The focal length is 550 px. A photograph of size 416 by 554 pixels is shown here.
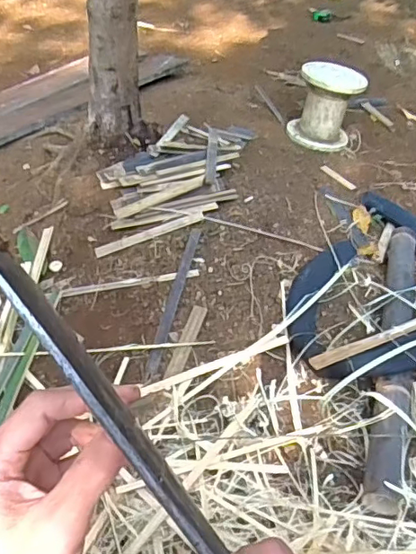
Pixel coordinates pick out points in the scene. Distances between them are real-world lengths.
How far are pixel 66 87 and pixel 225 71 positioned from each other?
2.186ft

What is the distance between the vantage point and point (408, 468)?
2.858ft

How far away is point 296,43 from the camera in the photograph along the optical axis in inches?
99.55

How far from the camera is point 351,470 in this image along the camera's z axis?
922 mm

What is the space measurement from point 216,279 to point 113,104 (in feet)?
1.61

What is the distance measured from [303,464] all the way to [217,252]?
1.622 feet

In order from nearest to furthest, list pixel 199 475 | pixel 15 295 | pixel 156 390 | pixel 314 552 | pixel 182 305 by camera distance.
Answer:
pixel 15 295 < pixel 314 552 < pixel 199 475 < pixel 156 390 < pixel 182 305

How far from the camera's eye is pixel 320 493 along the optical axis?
87.2 cm

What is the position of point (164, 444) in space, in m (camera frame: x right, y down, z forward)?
(-0.073, 0.284, 0.914)

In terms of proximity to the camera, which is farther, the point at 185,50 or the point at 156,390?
the point at 185,50

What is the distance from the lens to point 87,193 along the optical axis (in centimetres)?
129.2

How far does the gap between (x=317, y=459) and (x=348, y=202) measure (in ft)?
2.58

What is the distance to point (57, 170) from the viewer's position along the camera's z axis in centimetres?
137.4

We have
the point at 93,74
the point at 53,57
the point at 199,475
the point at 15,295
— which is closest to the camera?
the point at 15,295

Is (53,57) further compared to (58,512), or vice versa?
(53,57)

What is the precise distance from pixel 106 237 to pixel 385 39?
2.01 metres

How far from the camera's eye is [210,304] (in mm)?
1134

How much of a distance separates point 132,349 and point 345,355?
40.1 centimetres

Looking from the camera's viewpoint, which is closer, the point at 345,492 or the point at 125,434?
the point at 125,434

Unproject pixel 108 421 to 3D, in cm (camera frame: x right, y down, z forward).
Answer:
(-4.7, 6.8, 25.4)

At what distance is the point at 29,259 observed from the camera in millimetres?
1203

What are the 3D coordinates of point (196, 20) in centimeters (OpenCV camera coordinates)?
(-5.4, -121.0, 262.5)

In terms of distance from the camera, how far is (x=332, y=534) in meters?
0.82
